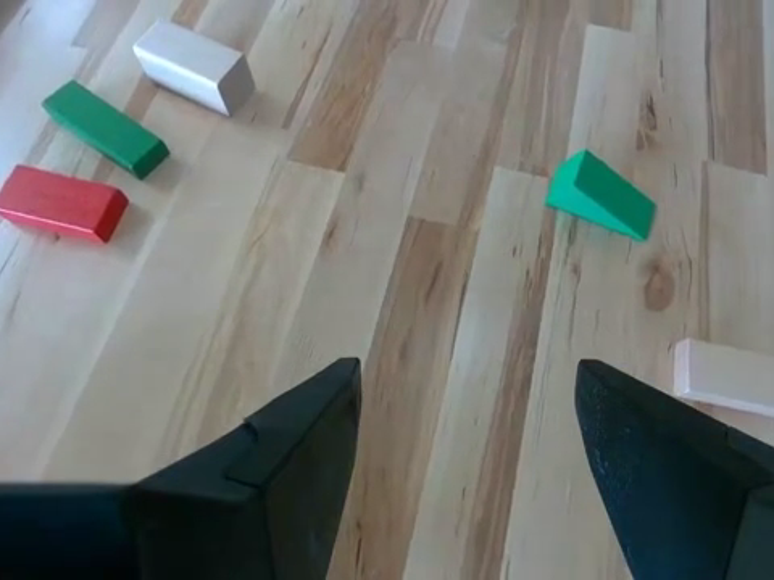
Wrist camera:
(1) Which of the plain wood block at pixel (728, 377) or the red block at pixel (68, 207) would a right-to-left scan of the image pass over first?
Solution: the plain wood block
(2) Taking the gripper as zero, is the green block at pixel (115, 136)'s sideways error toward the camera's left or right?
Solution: left
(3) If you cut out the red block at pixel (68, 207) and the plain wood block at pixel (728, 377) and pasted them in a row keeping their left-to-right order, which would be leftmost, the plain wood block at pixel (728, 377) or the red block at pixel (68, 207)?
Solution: the red block
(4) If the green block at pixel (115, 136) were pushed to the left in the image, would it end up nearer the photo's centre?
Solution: no
